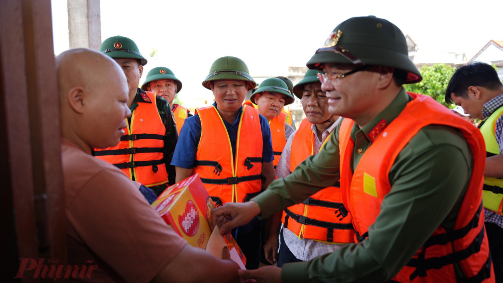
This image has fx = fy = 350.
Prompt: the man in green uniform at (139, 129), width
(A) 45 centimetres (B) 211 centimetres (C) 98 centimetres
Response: A

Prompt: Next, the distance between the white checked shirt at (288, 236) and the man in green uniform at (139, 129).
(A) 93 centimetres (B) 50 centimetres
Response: A

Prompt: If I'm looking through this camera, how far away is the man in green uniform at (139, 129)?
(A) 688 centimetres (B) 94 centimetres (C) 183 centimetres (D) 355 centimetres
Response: C

